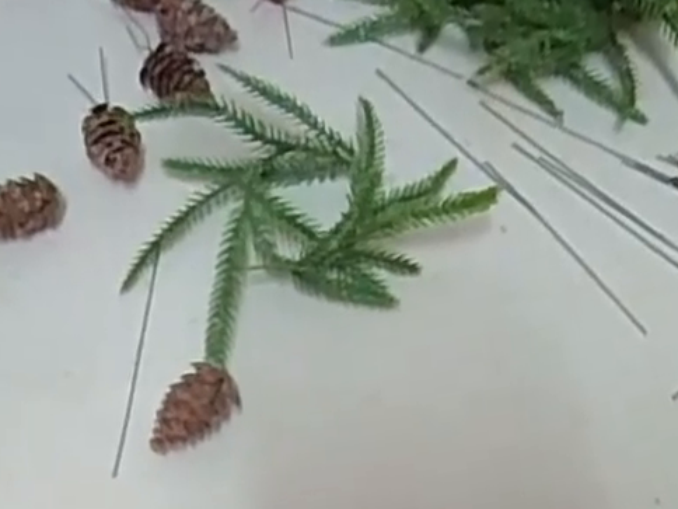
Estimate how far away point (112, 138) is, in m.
0.41
